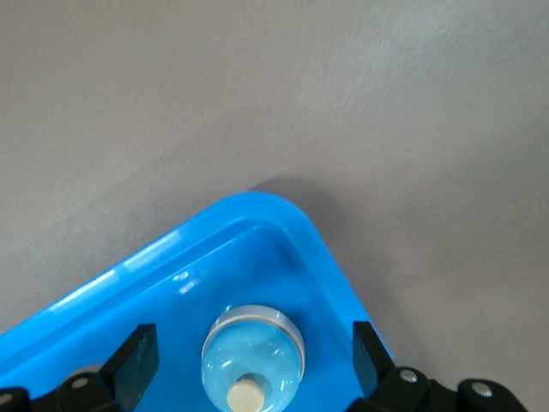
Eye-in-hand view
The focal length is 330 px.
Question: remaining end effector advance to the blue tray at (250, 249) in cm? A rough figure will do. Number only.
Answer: 4

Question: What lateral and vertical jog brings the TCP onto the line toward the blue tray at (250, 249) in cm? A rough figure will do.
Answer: 0 to the left, then 3 up

